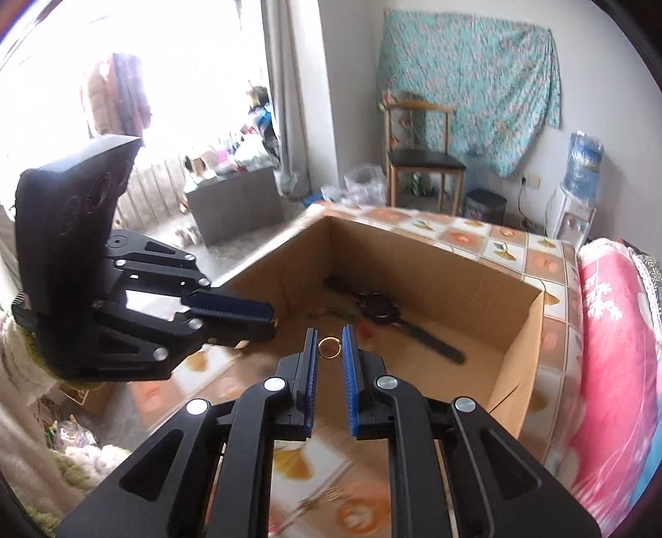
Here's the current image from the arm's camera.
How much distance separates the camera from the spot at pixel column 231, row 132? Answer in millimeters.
It's 2179 millimeters away.
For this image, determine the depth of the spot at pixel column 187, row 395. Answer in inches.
It's 11.0 inches away.
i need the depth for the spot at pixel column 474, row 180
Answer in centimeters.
About 142.8 centimeters from the camera.
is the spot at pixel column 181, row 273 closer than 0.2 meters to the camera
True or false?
true
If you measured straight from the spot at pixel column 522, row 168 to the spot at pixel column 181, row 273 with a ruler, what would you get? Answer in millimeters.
1899 millimeters or so.
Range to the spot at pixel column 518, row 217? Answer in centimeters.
Roughly 141.5 centimeters.
